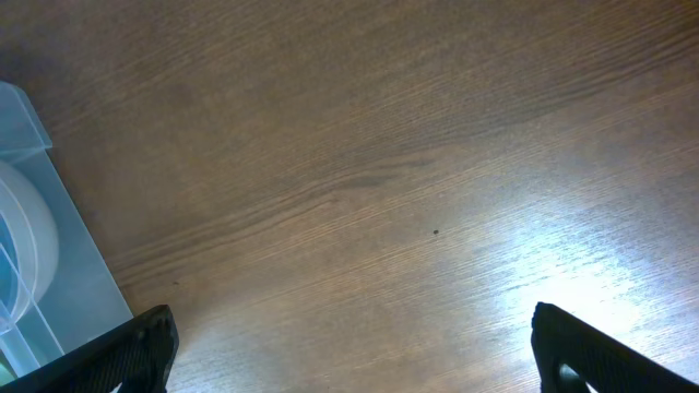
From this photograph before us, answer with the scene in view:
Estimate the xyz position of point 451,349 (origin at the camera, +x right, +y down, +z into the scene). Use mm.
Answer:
(112, 165, 376)

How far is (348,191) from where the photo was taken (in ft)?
1.157

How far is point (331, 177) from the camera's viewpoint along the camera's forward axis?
1.151ft

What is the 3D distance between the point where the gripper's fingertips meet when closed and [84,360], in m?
0.057

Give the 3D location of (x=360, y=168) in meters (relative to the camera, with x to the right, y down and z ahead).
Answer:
(0.014, -0.026, 0.348)

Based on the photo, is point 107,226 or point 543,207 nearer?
point 543,207

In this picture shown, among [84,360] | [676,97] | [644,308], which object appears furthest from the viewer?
[644,308]

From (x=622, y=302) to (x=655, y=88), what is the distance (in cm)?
20.8

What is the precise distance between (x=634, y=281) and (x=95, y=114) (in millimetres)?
566

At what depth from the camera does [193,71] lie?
341 millimetres

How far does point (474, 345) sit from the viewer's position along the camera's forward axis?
1.224 ft

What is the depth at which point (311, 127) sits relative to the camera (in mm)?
344

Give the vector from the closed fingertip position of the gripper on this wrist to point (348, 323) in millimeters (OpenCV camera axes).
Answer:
(3, 102, 283)

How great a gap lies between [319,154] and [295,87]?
0.220ft

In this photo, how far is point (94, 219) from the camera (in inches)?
14.80

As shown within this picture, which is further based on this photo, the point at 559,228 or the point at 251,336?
the point at 251,336

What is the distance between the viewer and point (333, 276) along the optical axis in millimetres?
370

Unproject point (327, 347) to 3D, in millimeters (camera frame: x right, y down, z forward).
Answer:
(-21, 166, 385)

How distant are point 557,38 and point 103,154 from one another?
45.4 centimetres

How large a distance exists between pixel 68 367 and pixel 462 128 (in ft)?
1.079

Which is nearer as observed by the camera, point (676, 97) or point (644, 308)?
point (676, 97)

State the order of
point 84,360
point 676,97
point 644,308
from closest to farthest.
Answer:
point 84,360 < point 676,97 < point 644,308

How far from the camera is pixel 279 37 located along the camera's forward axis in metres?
0.331

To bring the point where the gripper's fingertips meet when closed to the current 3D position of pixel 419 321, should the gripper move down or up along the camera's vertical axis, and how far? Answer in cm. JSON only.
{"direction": "down", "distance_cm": 9.8}

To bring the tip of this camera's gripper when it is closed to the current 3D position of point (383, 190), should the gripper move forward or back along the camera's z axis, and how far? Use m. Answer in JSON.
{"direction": "forward", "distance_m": 0.255}

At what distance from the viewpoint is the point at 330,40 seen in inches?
12.93

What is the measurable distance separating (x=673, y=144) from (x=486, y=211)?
7.01 inches
